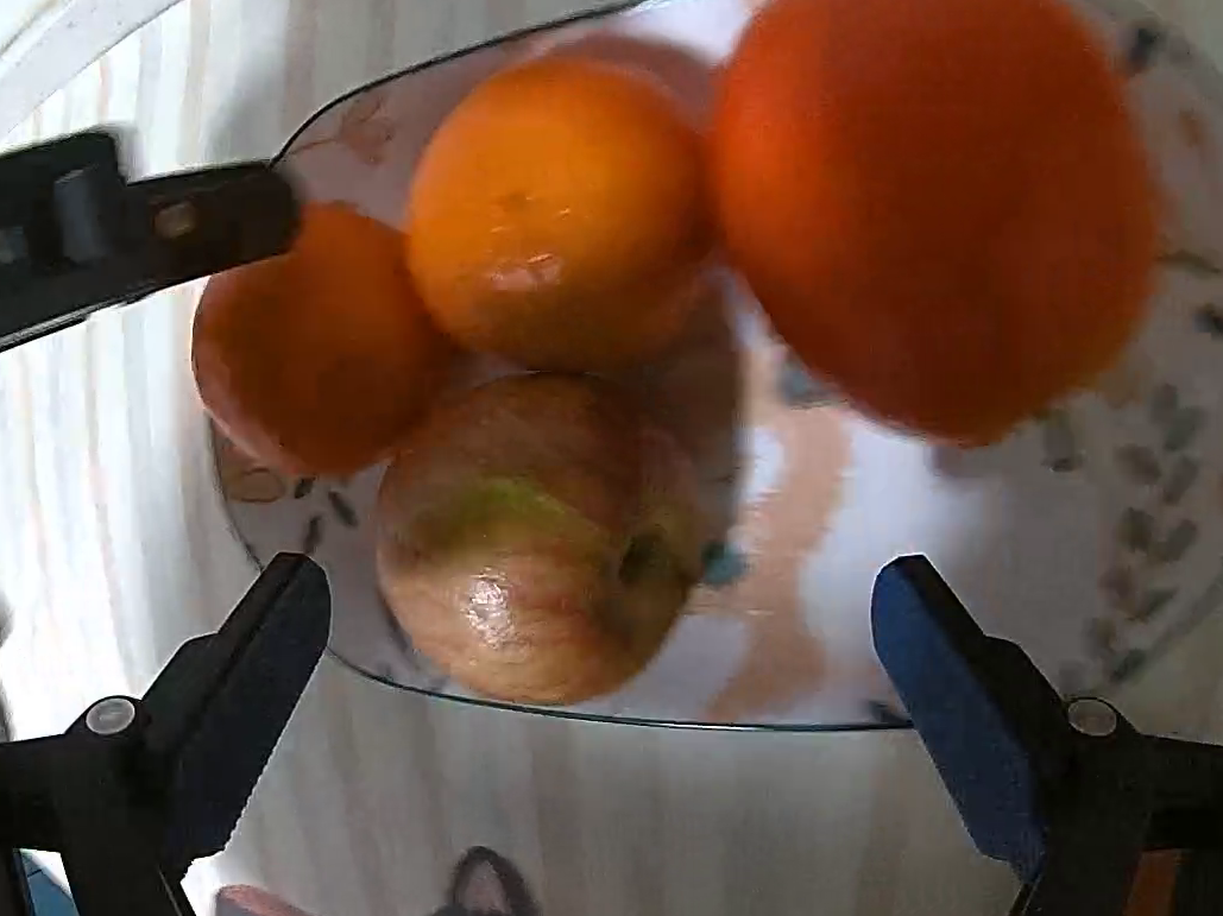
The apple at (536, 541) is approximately 62 millimeters in width.
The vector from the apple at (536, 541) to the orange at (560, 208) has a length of 55 millimeters.
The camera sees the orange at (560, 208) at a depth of 124 millimeters.
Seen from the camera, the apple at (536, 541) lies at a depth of 115 millimeters.
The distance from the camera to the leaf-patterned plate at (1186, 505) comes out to 113 millimeters.
